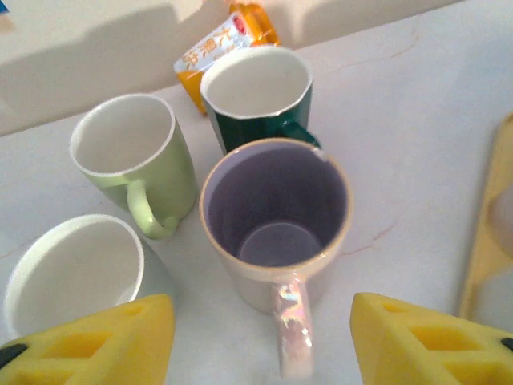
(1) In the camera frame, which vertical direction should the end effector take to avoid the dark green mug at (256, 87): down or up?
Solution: down
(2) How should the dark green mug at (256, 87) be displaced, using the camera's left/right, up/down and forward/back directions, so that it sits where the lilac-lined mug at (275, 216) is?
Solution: right 1.6 centimeters, down 10.3 centimeters, forward 2.8 centimeters
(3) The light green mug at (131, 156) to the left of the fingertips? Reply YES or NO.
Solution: YES
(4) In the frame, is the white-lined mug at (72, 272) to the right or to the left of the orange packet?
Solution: left
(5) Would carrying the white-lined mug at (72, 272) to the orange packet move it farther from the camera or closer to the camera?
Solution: farther
